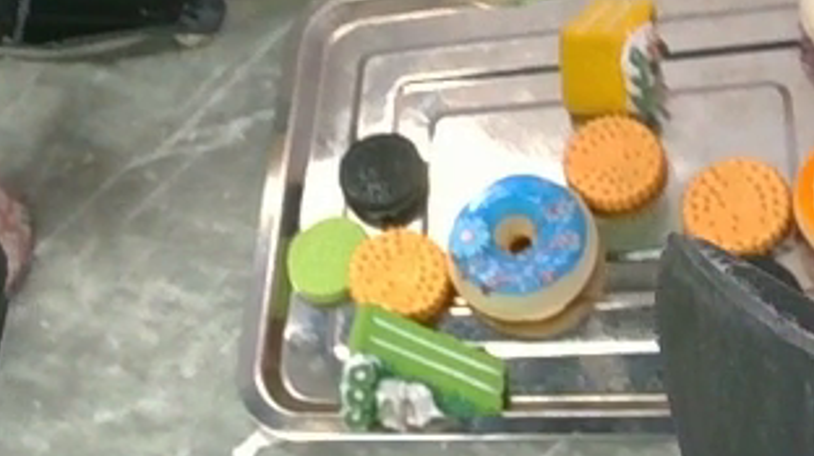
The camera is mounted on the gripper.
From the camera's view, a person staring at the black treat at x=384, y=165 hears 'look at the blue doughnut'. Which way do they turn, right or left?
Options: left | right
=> right
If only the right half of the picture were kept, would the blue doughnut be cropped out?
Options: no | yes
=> no
